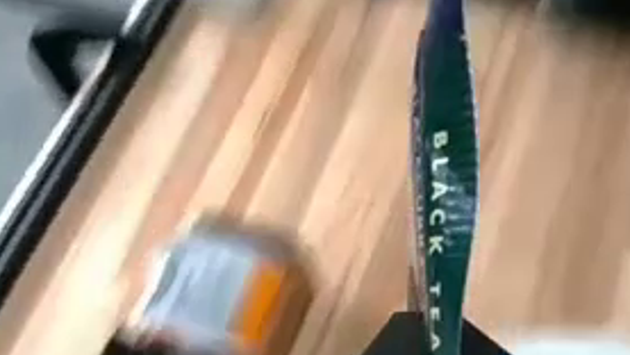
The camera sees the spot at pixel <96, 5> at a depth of 2.029 m.
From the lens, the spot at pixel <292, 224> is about 0.540 m away.
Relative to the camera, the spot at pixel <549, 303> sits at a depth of 0.475 m.
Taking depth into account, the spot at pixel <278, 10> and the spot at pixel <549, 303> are 0.349 m apart.
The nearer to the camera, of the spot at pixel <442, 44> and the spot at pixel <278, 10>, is the spot at pixel <442, 44>.
